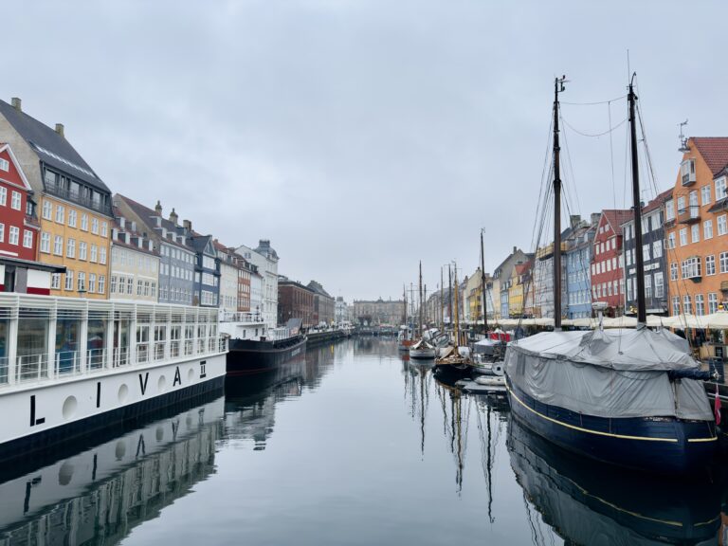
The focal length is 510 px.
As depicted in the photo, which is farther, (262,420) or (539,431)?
(262,420)

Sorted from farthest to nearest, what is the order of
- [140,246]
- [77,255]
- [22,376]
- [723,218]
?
[140,246] > [77,255] > [723,218] > [22,376]

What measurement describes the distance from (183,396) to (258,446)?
12.2 metres

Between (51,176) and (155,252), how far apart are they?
18656 mm

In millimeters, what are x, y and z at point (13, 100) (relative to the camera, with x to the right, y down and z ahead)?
(-32568, -15998, 47188)

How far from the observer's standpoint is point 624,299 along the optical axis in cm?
5766

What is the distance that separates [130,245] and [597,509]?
55.1 m

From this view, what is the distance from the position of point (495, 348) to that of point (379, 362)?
24.0 meters

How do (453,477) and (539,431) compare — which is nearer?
(453,477)

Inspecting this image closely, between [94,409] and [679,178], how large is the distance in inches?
1857

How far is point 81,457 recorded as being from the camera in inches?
743

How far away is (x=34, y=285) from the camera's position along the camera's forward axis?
2378 cm

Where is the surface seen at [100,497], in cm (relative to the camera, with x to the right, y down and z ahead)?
(-788, 671, 1520)

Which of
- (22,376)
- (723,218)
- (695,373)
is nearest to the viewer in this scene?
(695,373)

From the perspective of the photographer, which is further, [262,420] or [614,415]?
[262,420]

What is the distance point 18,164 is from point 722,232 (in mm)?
54459

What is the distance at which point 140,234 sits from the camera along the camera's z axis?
62.0m

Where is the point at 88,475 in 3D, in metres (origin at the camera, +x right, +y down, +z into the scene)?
(-9.22, 6.78, 17.00)

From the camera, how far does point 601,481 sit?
16.5m

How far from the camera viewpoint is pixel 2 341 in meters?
18.7

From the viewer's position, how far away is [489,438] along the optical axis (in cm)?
2405

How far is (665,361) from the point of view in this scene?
1630 cm

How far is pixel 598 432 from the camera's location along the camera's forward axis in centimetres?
1723
